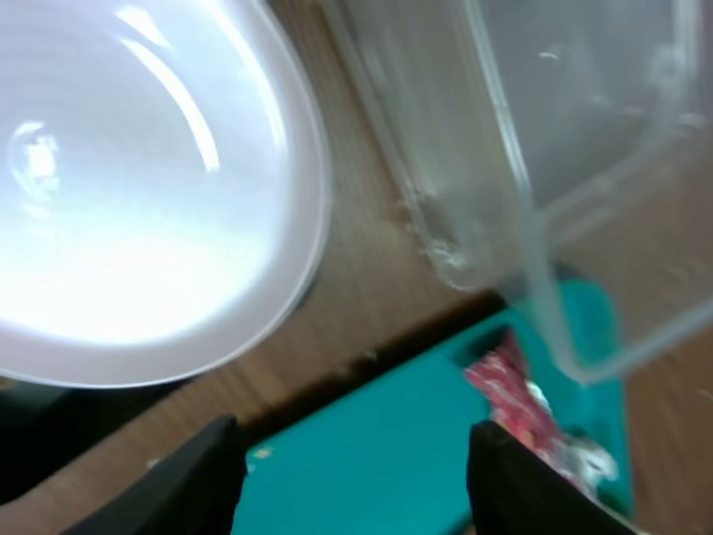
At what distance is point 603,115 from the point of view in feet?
0.87

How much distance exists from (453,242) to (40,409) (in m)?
0.22

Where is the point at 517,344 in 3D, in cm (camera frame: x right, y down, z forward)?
(10.4, 4.9, 30.9)

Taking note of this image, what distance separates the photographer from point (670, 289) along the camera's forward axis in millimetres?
351

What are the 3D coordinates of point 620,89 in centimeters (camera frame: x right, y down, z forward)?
(14.5, -9.7, 26.3)

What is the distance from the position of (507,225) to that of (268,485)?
212mm

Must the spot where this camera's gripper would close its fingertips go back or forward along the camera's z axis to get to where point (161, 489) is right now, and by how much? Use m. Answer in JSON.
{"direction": "back", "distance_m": 0.031}

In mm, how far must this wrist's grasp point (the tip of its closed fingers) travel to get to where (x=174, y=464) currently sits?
36

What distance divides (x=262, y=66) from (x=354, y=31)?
0.04 m

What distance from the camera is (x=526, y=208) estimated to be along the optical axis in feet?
0.90

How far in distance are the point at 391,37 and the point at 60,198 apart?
0.15m

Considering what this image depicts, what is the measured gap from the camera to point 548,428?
0.33 m

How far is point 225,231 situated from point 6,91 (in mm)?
95

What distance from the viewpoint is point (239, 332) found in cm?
23.5

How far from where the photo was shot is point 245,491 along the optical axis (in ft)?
0.95

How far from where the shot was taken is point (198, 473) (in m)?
0.07

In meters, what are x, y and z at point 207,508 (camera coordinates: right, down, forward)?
(-0.023, 0.038, 0.075)

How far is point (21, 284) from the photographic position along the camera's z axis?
0.662ft

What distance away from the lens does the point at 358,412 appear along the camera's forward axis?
29.6cm

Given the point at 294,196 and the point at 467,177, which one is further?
the point at 467,177

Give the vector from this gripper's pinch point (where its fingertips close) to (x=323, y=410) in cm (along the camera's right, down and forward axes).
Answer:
(-1.9, 4.9, 18.3)

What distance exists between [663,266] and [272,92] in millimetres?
295

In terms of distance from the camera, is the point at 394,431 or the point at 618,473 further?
the point at 618,473

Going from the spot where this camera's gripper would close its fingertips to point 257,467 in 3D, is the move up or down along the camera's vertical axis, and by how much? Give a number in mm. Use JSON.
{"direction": "down", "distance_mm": 85}

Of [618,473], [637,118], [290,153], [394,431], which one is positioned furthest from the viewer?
[618,473]

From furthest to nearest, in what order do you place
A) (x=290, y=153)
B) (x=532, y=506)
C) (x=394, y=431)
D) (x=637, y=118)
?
1. (x=394, y=431)
2. (x=637, y=118)
3. (x=290, y=153)
4. (x=532, y=506)

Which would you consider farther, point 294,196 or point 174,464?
point 294,196
